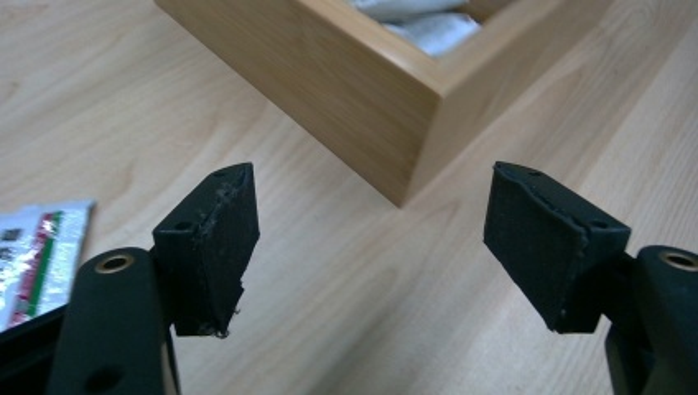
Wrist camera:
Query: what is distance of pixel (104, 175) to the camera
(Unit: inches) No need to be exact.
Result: 7
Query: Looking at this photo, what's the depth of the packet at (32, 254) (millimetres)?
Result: 142
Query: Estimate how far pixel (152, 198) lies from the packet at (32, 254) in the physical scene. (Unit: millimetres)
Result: 49
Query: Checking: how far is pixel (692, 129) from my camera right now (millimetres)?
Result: 213
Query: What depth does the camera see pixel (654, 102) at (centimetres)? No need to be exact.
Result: 22
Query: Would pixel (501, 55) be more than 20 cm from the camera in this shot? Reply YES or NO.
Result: NO
